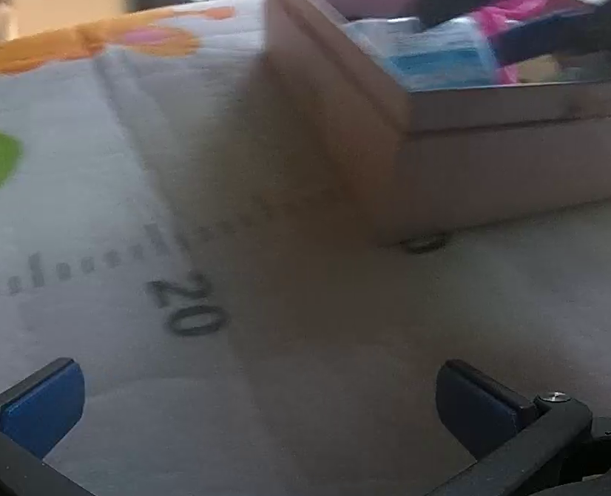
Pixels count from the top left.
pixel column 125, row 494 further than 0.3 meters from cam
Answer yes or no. No.
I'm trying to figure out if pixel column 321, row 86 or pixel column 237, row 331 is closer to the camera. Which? Pixel column 237, row 331.
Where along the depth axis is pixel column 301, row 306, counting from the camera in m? 0.199 meters.
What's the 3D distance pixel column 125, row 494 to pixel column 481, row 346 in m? 0.128 meters.
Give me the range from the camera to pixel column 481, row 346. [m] 0.189 meters.
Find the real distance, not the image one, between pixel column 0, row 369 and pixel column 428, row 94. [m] 0.175 meters.
